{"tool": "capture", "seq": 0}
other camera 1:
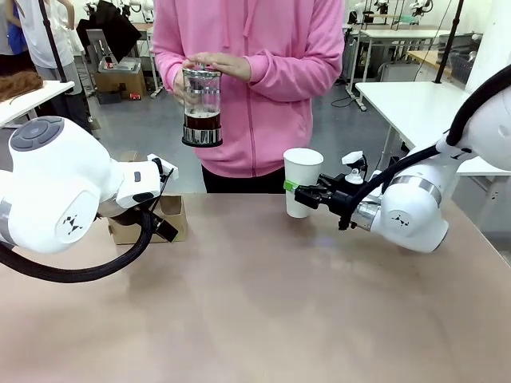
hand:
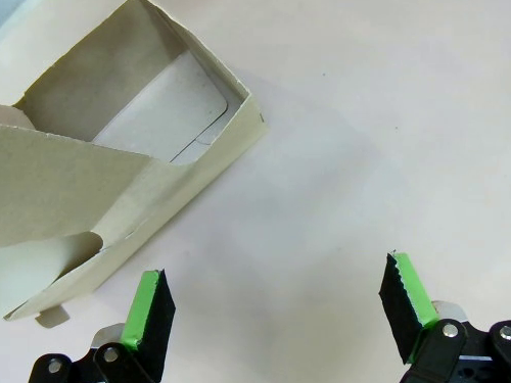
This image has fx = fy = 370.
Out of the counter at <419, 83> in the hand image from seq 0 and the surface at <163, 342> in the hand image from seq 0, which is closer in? the surface at <163, 342> in the hand image from seq 0
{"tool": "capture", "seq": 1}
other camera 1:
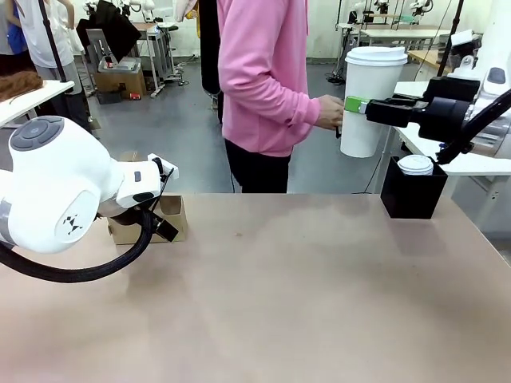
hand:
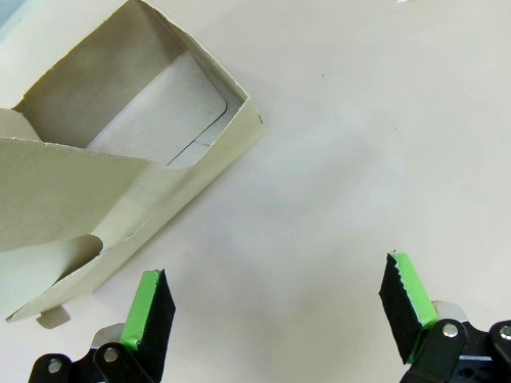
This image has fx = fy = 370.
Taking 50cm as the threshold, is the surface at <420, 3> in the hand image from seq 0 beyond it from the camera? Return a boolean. false
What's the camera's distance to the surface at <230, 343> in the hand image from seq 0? 23.9cm
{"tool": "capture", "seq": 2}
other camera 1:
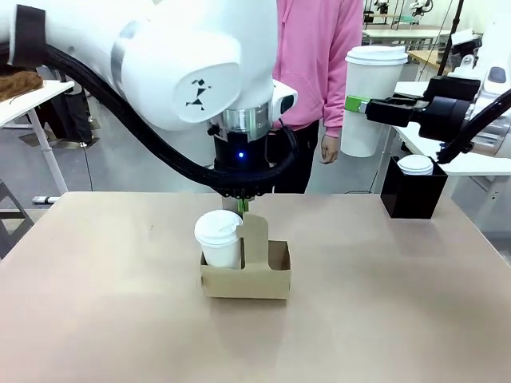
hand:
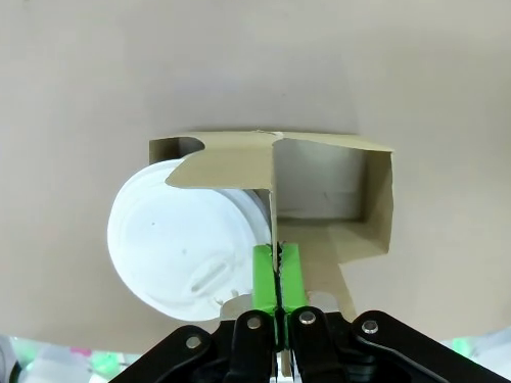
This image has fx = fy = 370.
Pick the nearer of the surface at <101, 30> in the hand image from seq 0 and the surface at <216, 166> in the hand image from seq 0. the surface at <101, 30> in the hand image from seq 0
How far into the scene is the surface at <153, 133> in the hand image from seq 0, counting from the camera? 25.0cm
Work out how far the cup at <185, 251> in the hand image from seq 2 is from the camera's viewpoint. 18.3cm
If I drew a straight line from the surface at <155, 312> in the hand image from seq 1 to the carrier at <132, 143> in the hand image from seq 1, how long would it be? 16.9cm
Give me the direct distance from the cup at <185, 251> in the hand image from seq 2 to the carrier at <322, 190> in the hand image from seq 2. 21.1cm
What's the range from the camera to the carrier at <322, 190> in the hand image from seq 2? 36.5cm
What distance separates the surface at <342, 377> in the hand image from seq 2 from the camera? 8.0cm
